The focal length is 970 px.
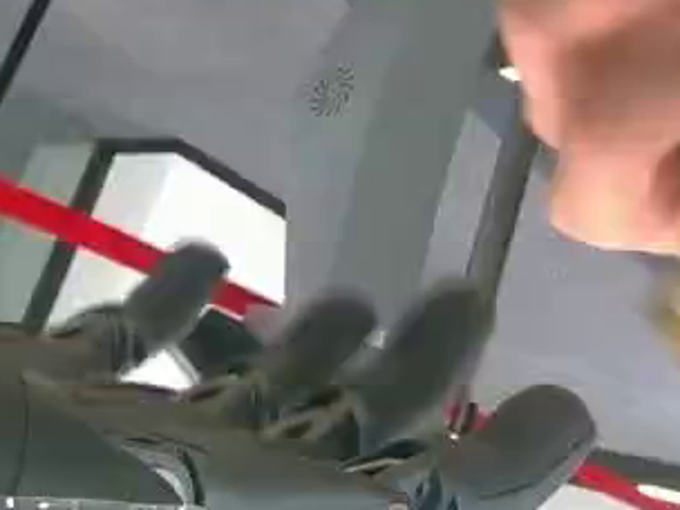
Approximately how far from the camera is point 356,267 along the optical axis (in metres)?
1.441

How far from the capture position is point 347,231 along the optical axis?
4.721ft

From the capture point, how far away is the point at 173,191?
12.271 ft

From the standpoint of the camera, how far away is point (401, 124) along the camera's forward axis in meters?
1.516
